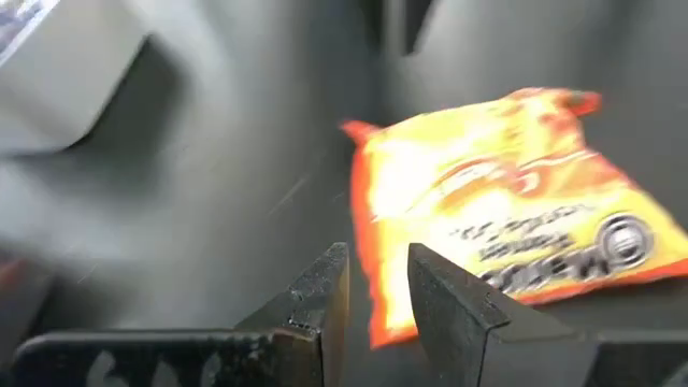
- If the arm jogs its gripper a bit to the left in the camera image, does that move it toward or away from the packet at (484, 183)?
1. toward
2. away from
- 2.
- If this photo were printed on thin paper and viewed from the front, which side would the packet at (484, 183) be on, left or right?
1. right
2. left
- 1.
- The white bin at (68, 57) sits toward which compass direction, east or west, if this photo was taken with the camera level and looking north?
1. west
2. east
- 1.
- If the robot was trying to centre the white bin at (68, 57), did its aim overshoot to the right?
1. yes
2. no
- 1.
